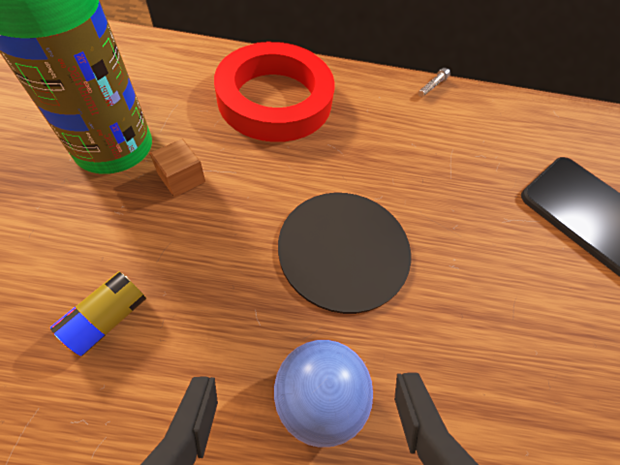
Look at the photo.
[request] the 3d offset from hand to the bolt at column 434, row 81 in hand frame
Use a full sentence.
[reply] That's 5.5 inches to the right, 4.6 inches up and 12.0 inches forward.
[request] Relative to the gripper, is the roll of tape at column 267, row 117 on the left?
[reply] Yes.
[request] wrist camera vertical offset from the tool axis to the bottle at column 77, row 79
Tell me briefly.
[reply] Estimate: 4.6 inches up.
